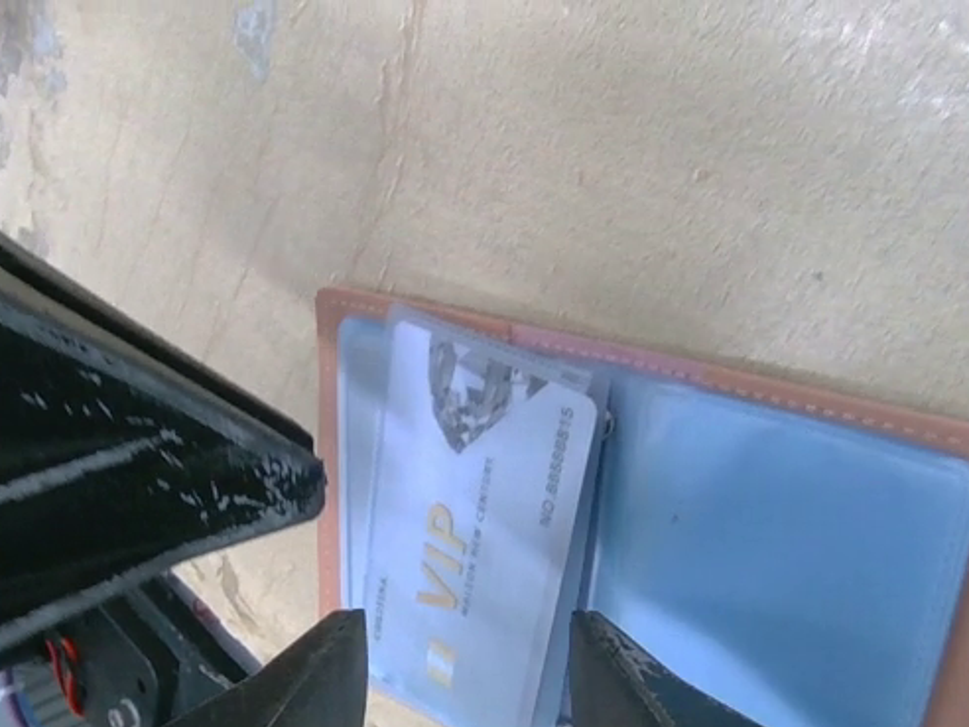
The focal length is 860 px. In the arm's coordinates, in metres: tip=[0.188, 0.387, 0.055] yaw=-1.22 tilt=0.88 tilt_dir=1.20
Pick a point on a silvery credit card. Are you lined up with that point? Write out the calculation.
Silvery credit card: pixel (481, 540)
Going straight down, the gripper lands at: (572, 583)
Gap right in the image ≈ -0.022 m
Gap up in the image ≈ 0.004 m
Image right, in the arm's axes = (cos(yaw), sin(yaw)) = (cos(-1.22), sin(-1.22)) = (0.344, -0.939)
Image up, in the arm's axes = (-sin(yaw), cos(yaw)) = (0.939, 0.344)
Move = gap right * image right + gap up * image up = -0.022 * (0.344, -0.939) + 0.004 * (0.939, 0.344) = (-0.004, 0.022) m
New position = tip + move = (0.188, 0.387) + (-0.004, 0.022) = (0.184, 0.409) m
Length of the move = sqrt((-0.004)^2 + 0.022^2) = 0.022 m
Lined up (within 0.02 m)? 0.022 >= 0.02, so no
